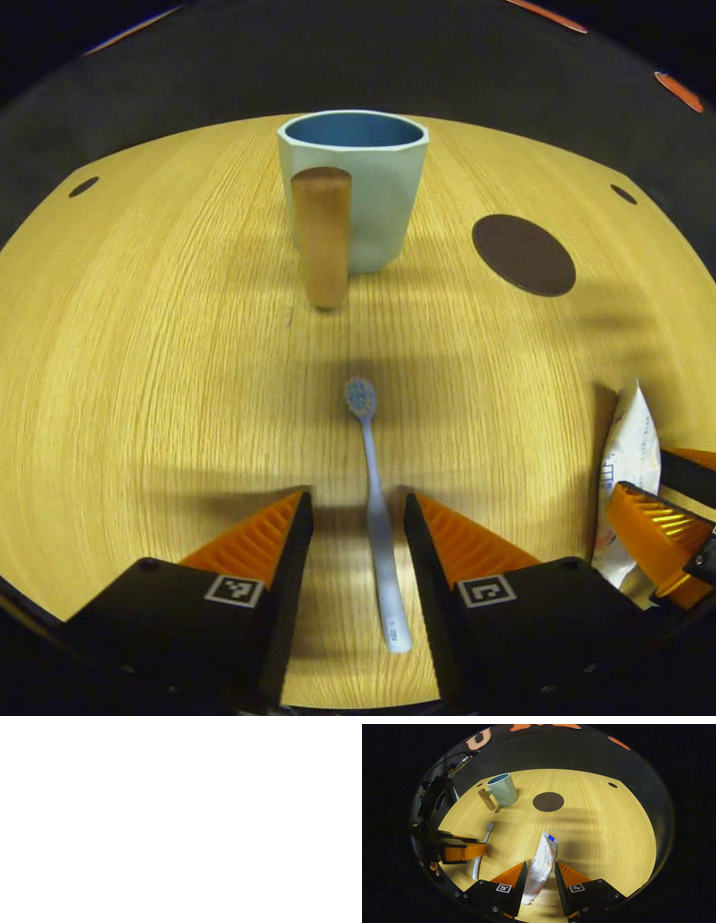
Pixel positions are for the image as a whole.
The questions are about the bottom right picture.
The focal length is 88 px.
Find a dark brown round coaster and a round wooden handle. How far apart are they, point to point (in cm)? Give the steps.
Dark brown round coaster: pixel (548, 802), depth ≈ 26.0 cm
Round wooden handle: pixel (487, 800), depth ≈ 20.7 cm
Offset in the image plane ≈ 17.8 cm
Depth offset = 26.0 - 20.7 = 5.3 cm
Straight-line distance = √(offset in the image plane² + depth offset²) = √(17.8² + 5.3²) = 18.6 cm
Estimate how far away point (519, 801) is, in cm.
28.3
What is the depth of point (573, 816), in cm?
21.9
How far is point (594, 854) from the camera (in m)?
0.158
